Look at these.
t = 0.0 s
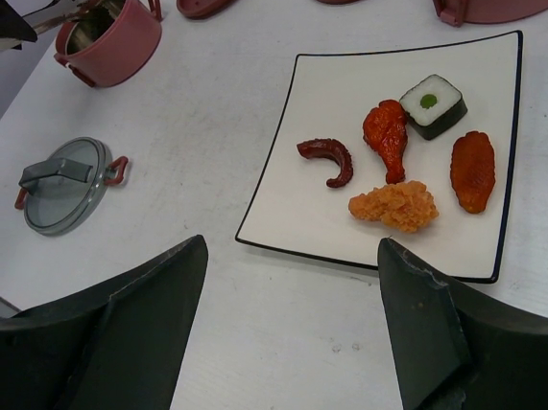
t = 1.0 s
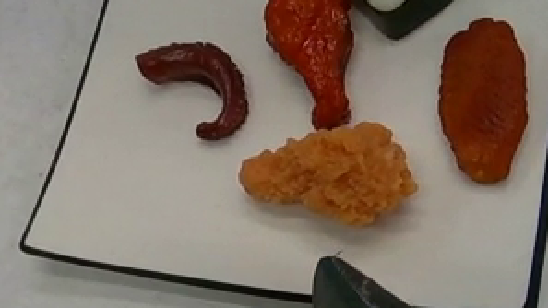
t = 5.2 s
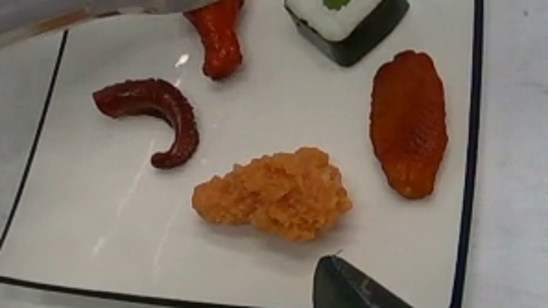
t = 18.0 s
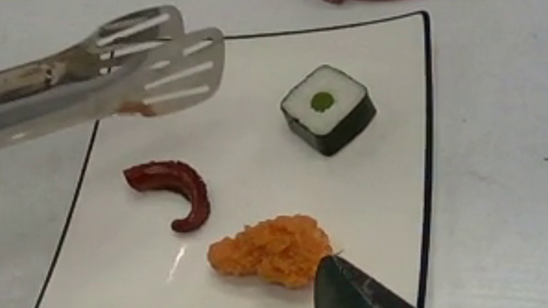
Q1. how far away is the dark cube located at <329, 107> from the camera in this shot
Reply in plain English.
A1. That's 16.6 inches.

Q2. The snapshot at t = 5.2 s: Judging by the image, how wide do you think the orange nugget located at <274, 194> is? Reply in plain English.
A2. 1.3 inches, roughly.

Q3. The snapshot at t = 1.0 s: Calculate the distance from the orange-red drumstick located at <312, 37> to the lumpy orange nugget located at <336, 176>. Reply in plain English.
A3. It comes to 2.8 inches.

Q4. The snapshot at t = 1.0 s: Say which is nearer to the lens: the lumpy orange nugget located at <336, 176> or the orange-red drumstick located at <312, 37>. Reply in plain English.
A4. The closer one is the lumpy orange nugget.

